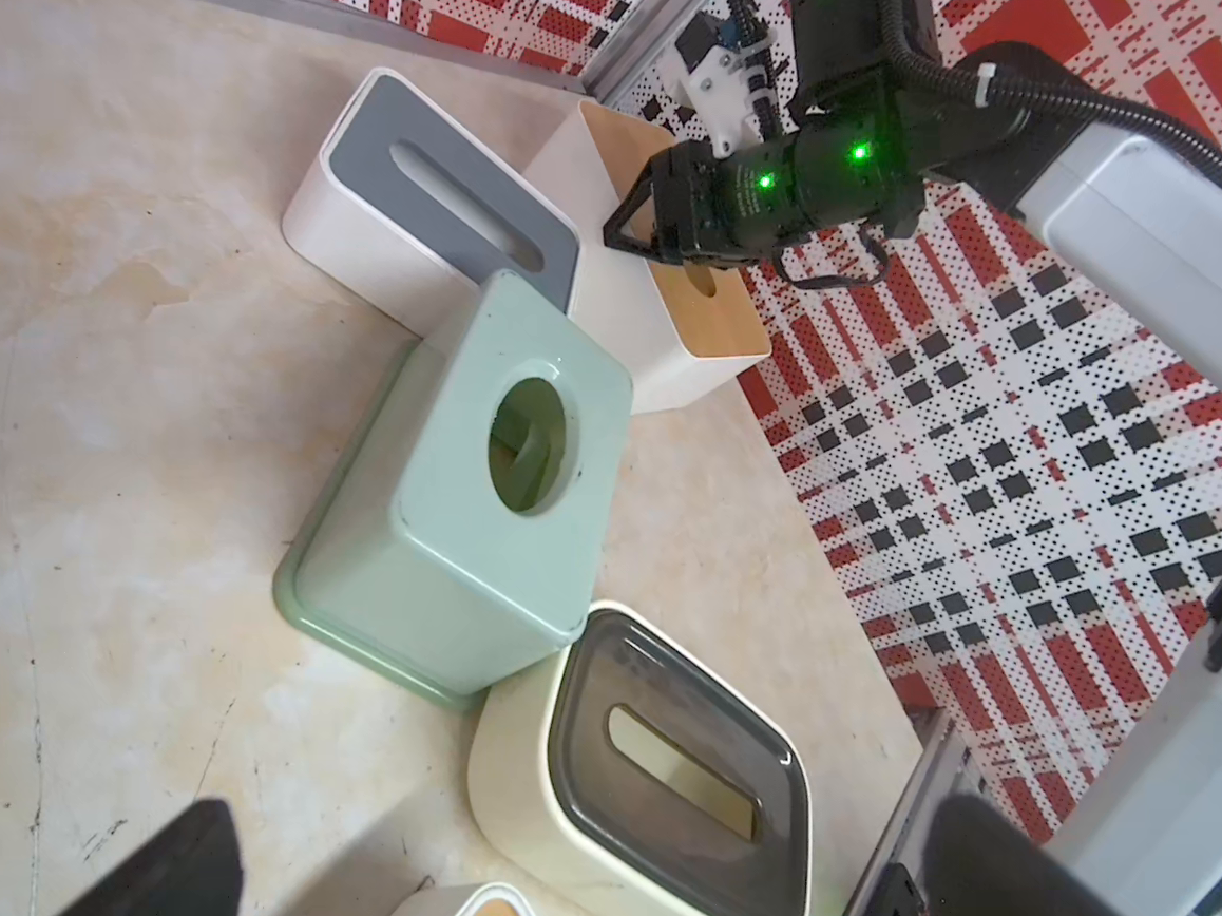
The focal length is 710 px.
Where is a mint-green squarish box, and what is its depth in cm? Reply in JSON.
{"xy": [440, 567], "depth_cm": 29.2}
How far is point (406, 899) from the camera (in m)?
0.320
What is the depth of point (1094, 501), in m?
0.611
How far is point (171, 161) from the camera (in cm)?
39.6
